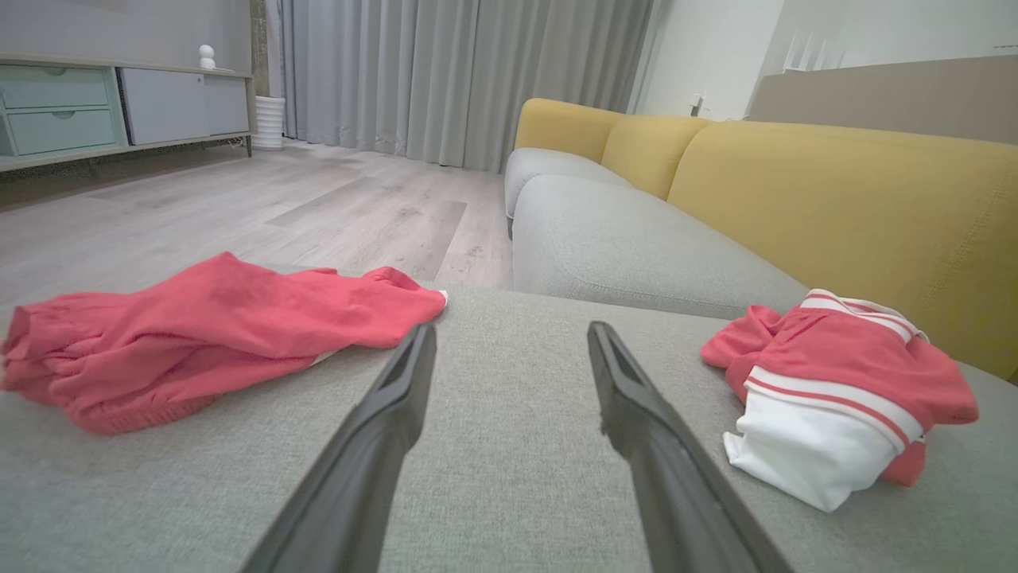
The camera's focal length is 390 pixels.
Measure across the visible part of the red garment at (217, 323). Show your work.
True size: about 7.8 cm
Opposite edges: (202, 263), (235, 389)
Size in pixels = sqrt((235 - 202)^2 + (389 - 263)^2) = 130 px
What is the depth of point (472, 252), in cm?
161.4
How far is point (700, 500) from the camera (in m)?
0.060
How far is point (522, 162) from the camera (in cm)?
201.6
